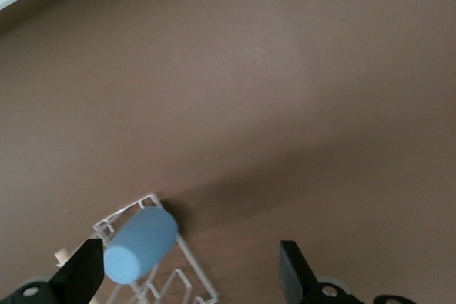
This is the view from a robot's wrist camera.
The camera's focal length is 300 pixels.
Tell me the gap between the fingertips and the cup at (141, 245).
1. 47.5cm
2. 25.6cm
2
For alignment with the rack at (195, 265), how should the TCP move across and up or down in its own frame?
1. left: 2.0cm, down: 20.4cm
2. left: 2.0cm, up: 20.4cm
1
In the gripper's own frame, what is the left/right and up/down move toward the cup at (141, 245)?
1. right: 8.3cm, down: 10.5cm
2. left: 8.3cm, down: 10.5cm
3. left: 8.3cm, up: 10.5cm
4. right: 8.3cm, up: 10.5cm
2
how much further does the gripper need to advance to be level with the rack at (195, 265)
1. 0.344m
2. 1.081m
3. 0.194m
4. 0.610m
1
